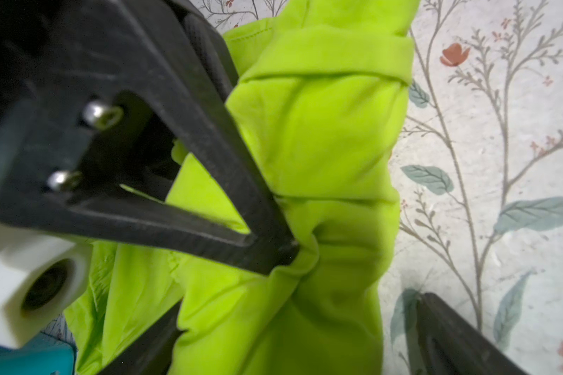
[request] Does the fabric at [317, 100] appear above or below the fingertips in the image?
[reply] above
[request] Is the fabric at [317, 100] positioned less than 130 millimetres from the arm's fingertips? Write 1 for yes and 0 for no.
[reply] 1
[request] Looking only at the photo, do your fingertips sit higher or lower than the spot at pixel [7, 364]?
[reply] higher
